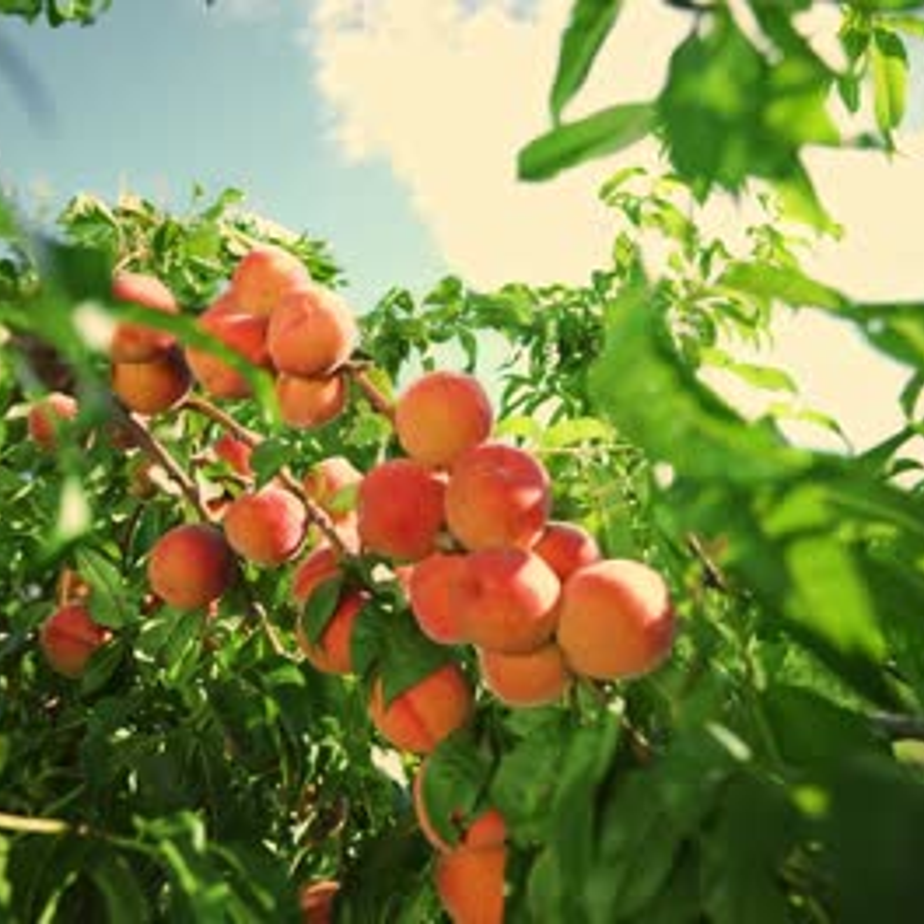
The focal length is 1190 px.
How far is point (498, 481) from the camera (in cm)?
95.0
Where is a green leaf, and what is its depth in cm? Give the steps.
Pixel: (586, 141)
Opposite edges: (519, 169), (652, 113)
Size in the image = sqrt((652 - 519)^2 + (169 - 113)^2) = 144 px
Actual size: about 8.8 cm
Distance from the camera = focal length * actual size / size in the image = 1190 * 8.8 / 144 = 72.7 cm
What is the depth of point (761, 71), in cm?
65.7
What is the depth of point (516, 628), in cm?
90.8
